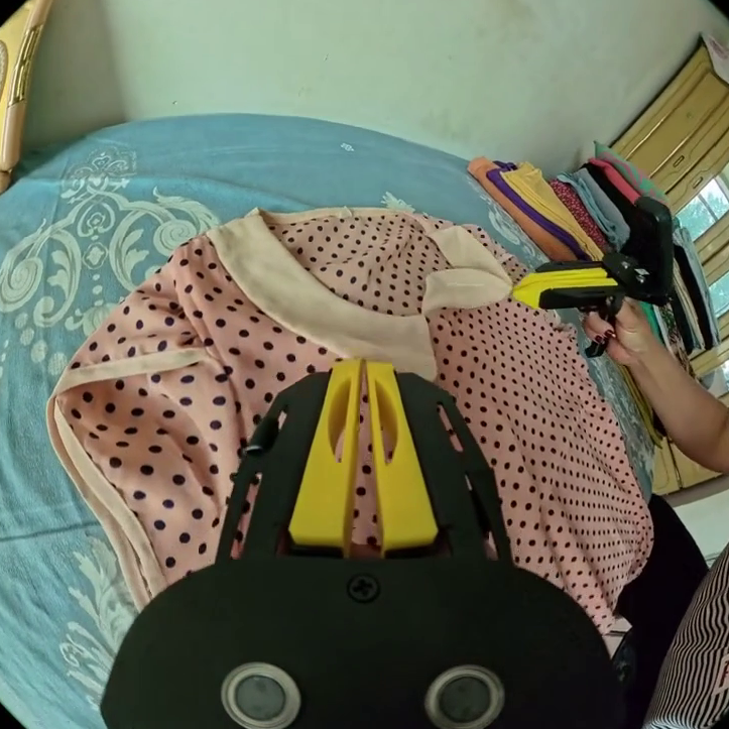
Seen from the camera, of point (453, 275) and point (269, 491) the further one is point (453, 275).
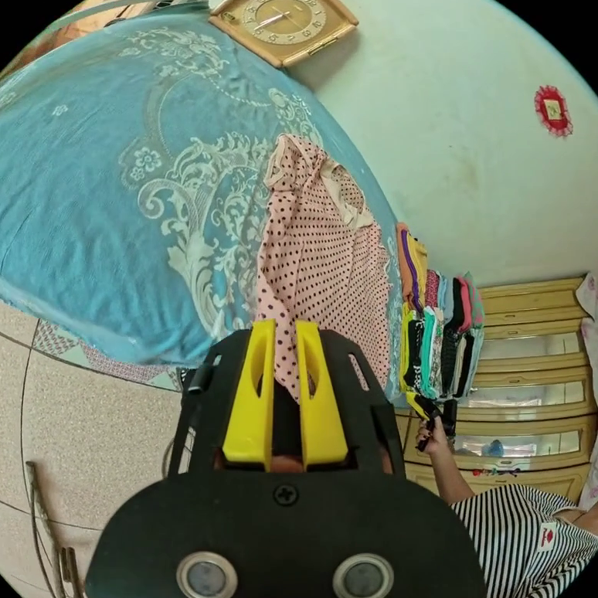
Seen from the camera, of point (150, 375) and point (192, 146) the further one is point (150, 375).
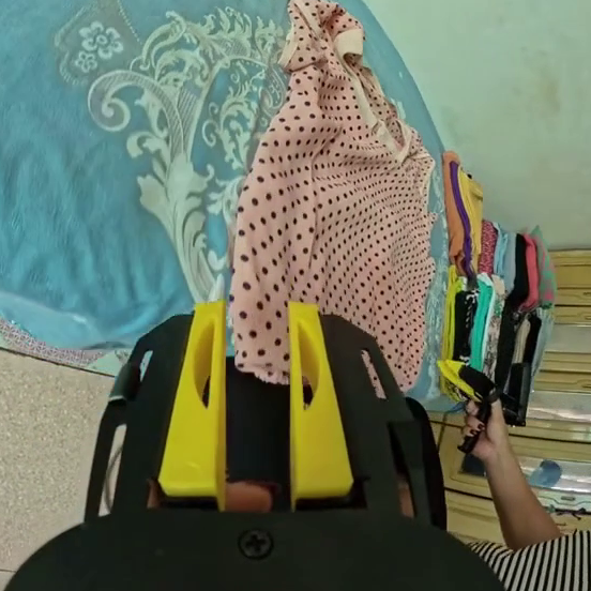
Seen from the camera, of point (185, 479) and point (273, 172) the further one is point (273, 172).
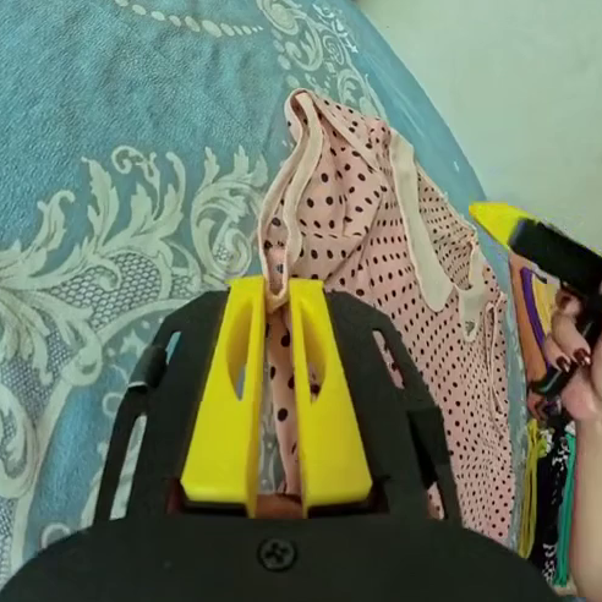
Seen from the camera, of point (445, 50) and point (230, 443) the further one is point (445, 50).
